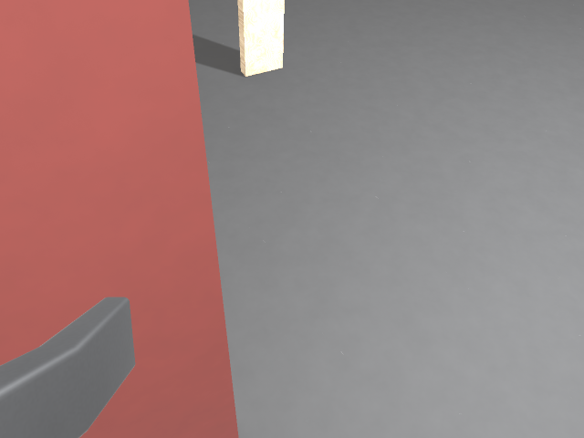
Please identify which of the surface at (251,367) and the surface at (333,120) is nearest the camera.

The surface at (251,367)

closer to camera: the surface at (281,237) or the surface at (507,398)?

The surface at (507,398)

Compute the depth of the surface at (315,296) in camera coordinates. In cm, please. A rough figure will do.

Approximately 121 cm

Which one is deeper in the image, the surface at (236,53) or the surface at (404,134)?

The surface at (236,53)

